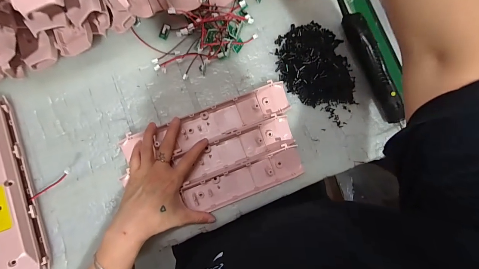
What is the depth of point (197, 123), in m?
0.40
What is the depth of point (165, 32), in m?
0.44
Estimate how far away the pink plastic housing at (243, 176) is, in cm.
40.5
